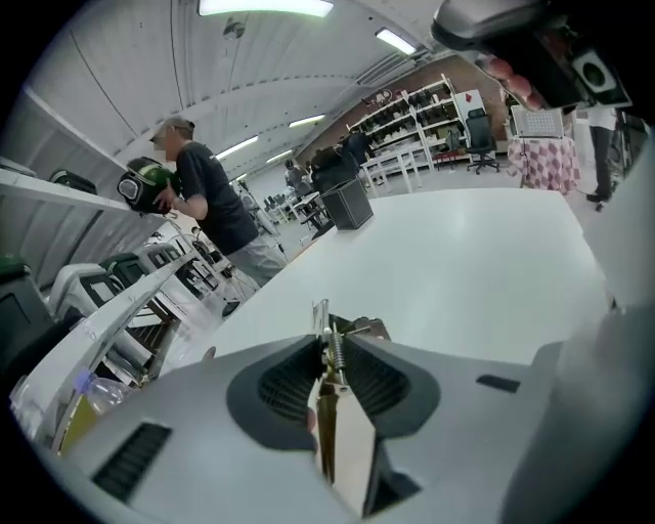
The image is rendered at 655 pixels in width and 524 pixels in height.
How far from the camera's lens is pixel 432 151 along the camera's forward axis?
283.1cm

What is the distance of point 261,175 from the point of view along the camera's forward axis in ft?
15.343

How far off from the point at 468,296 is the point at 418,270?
81 millimetres

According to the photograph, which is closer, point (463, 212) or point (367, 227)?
point (463, 212)

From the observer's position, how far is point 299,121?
299.0 cm

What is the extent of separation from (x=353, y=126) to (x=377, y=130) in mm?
730

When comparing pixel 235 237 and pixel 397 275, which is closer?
pixel 397 275

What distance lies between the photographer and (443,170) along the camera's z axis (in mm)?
2614

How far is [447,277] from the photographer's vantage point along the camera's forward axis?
177mm

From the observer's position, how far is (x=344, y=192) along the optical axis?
372mm

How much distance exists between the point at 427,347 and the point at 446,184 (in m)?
3.039

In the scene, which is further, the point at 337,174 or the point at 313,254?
the point at 337,174

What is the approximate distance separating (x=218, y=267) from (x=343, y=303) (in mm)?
1990

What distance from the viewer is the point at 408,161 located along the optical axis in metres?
2.107

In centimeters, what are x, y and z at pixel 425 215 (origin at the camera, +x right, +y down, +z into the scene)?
(22.2, -10.6, 31.1)

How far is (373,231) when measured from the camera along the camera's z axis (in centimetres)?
36.9

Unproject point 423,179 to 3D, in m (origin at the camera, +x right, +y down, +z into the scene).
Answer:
(1.962, -1.690, 2.664)
